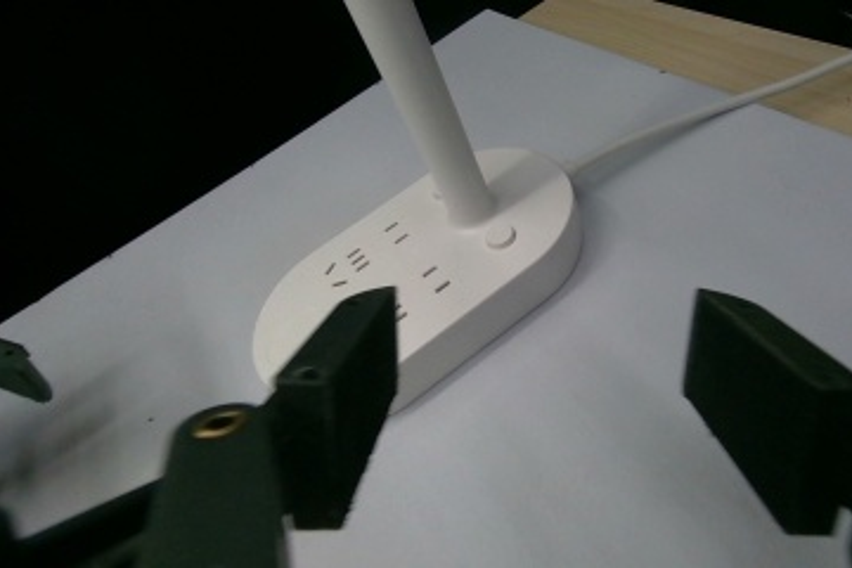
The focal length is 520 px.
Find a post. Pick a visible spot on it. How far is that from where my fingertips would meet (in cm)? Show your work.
Where the fingertips would meet: pixel (532, 313), depth ≈ 11.2 cm
Post: pixel (434, 117), depth ≈ 20.9 cm
Forward = object depth - fingertip depth = 20.9 - 11.2 = 9.7 cm
Right of the fingertips ≈ -3.2 cm
Down from the fingertips ≈ -7.4 cm
Total distance = sqrt(forward^2 + right^2 + down^2) = sqrt(9.7^2 + (-3.2)^2 + (-7.4)^2) = 12.6 cm
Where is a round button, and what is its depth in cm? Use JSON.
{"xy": [500, 237], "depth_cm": 24.3}
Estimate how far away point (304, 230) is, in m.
0.35
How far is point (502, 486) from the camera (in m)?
0.21
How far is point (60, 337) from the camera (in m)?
0.36
